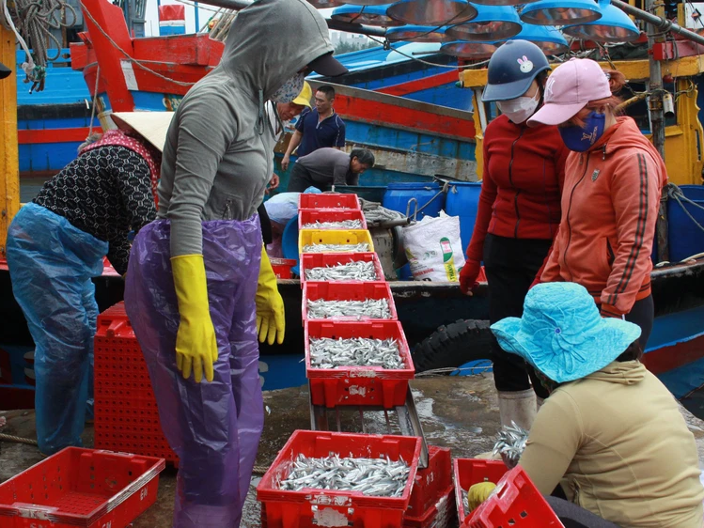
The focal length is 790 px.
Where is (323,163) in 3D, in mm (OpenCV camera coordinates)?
(-304, -1082, 8563)

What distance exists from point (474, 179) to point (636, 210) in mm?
13183

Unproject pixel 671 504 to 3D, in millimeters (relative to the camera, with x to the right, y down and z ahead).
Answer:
(893, 671, 2193)

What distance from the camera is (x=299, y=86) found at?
2.80 metres

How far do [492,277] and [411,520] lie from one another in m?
1.47

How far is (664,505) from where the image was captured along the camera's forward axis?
2.19m

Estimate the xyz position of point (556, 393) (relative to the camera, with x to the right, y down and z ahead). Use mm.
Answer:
(576, 363, 2213)

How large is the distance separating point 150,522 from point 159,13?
14110 mm

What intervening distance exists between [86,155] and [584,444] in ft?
8.12

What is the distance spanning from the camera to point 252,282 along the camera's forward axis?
2.81 metres

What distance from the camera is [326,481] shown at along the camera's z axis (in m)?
2.71

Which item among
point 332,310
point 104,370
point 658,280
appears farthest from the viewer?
point 658,280

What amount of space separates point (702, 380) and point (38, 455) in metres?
6.68

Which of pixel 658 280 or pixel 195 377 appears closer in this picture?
pixel 195 377

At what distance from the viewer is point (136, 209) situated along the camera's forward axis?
3.37 m

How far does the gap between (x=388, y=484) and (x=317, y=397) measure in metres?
0.87

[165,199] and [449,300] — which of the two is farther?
[449,300]

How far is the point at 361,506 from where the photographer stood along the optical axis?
8.05 ft

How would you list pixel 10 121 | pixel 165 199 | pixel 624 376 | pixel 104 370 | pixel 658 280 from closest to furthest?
pixel 624 376 → pixel 165 199 → pixel 104 370 → pixel 10 121 → pixel 658 280

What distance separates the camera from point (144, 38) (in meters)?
11.9

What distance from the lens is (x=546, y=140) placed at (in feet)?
11.7

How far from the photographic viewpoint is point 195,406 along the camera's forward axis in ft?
8.70
